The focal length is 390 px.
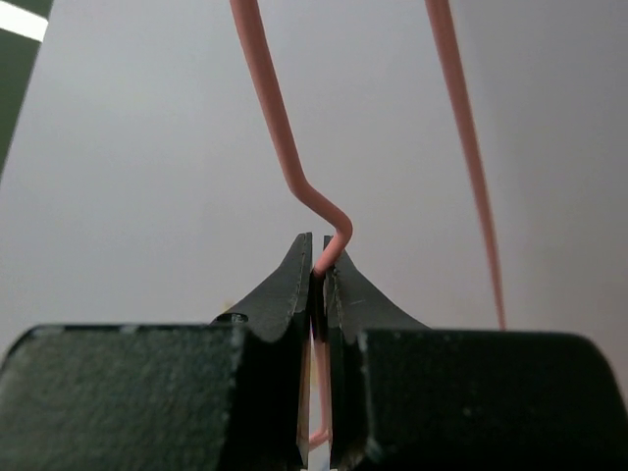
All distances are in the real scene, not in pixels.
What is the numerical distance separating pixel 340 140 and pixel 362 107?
4.1 cm

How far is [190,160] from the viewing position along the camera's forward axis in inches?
17.54

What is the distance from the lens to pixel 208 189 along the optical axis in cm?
44.6

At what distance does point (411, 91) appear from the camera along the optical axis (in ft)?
1.311

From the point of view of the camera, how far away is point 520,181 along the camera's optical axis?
0.391 metres

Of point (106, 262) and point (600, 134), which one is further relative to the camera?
point (106, 262)

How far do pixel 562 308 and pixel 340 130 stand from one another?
1.004 ft

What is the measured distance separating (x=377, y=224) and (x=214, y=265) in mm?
202

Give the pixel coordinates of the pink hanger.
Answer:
(273, 97)

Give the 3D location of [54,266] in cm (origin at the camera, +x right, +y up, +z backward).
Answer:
(-35.9, -7.8, -49.3)

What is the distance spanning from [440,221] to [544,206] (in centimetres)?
10.5

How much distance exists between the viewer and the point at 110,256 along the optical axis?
47.7 centimetres

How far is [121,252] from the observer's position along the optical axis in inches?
18.66

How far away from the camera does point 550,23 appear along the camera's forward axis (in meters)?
0.375

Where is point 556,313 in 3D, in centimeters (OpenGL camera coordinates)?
(25.0, -11.2, -39.5)

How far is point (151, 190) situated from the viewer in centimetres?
45.8
